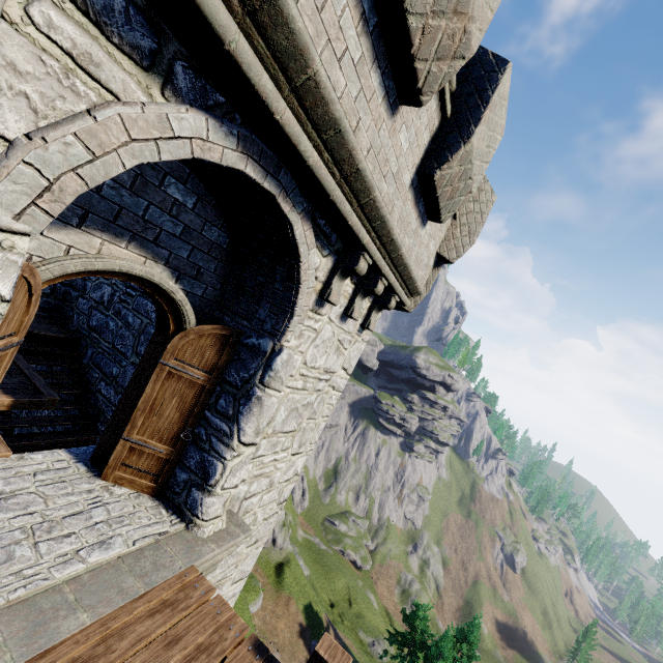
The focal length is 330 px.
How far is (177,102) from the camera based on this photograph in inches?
88.0

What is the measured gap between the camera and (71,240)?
10.3 ft

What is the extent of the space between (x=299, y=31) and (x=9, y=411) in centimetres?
837

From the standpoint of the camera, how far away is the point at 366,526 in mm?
69438

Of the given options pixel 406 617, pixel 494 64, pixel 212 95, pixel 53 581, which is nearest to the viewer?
pixel 212 95

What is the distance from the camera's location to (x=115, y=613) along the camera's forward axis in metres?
3.07

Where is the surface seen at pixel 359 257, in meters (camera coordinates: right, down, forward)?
(0.40, -1.04, 4.65)

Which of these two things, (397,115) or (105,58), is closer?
(105,58)

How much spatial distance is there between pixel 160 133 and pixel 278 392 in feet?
10.7

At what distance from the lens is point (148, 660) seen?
2855 millimetres

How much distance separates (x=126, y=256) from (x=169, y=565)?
139 inches

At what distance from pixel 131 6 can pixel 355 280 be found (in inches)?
163

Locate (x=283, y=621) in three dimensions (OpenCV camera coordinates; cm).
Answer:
(-506, 3043, 3484)

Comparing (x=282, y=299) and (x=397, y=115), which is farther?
(x=282, y=299)

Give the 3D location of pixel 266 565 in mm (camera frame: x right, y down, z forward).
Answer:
(-7513, 27108, 38469)

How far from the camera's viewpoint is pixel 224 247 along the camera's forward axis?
15.1ft

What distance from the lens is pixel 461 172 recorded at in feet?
15.9

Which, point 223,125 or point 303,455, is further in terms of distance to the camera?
point 303,455

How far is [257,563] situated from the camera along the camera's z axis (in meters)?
38.0

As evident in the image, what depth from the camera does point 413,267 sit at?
627 cm

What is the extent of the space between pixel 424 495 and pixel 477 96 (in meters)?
88.1

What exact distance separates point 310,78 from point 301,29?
298mm

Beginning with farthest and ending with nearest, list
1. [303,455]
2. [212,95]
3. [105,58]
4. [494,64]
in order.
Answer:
[303,455] → [494,64] → [212,95] → [105,58]
